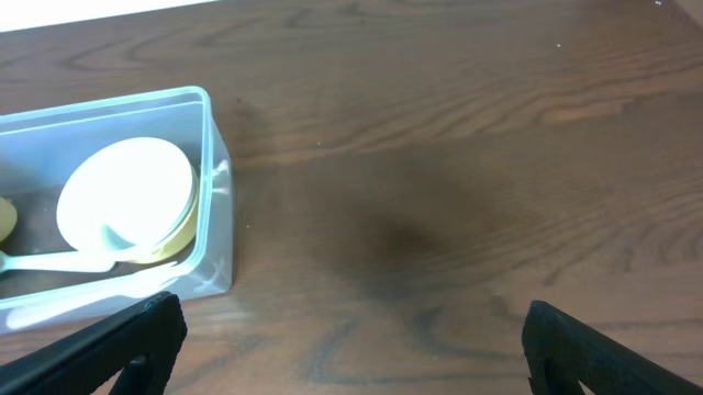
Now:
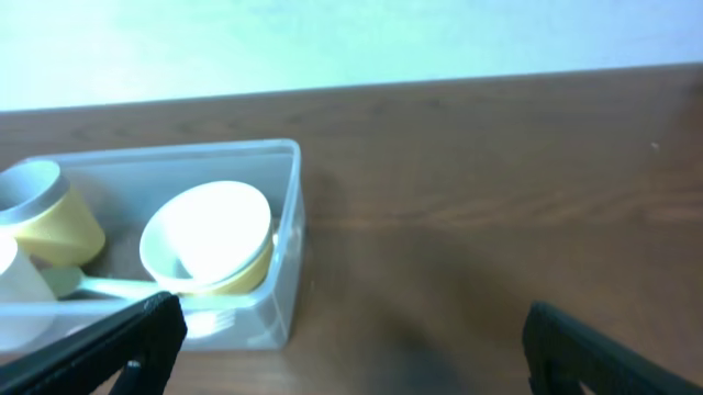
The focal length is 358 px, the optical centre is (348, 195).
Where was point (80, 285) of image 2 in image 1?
[5, 266]
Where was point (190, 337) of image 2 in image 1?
[138, 298]
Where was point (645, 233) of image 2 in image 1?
[539, 138]
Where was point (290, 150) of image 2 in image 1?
[198, 97]
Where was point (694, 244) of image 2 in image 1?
[576, 143]
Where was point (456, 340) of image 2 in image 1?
[380, 258]
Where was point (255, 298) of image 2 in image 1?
[192, 265]
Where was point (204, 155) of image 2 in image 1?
[104, 111]
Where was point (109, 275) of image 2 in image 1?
[33, 250]
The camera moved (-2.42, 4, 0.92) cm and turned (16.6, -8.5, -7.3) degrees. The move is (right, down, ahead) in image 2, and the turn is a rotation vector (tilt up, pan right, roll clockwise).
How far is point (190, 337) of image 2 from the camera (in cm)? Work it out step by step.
Match in image 1: (138, 298)
Lens distortion: small
Corrected for the turn = (138, 298) rotated by (-16.6, 8.5, 7.3) degrees = (166, 383)
Shift in y = 383 - 337 = 46 px
Pixels from centre = 383 - 195 = 188 px
Depth = (focal length * move down - pixels from centre * move ahead) / shift = (358 * 4 - 188 * 0.92) / 46 = (1432 - 172.96) / 46 = 1259.04 / 46 = 27.4 cm
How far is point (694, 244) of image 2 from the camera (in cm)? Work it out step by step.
Match in image 1: (576, 143)
Lens distortion: small
Corrected for the turn = (576, 143) rotated by (-16.6, 8.5, 7.3) degrees = (661, 285)
Shift in y = 285 - 244 = 41 px
Pixels from centre = 285 - 195 = 90 px
Depth = (focal length * move down - pixels from centre * move ahead) / shift = (358 * 4 - 90 * 0.92) / 41 = (1432 - 82.8) / 41 = 1349.2 / 41 = 32.9 cm
